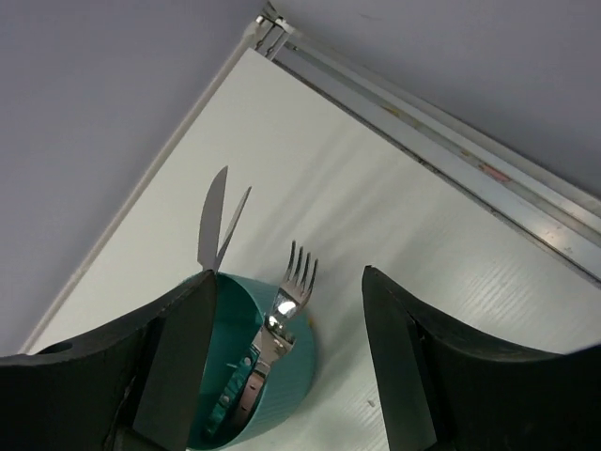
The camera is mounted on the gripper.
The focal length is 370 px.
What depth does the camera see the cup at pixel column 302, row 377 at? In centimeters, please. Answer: Roughly 32.9 centimeters from the viewpoint.
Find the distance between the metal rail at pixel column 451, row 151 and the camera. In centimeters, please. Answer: The metal rail at pixel column 451, row 151 sits about 35.8 centimeters away.
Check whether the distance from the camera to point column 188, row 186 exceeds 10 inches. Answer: Yes.
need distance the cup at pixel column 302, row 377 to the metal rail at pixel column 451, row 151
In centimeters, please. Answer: Straight line: 25.4 centimeters.
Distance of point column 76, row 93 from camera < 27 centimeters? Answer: No.
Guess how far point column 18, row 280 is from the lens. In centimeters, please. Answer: Its depth is about 60.1 centimeters.
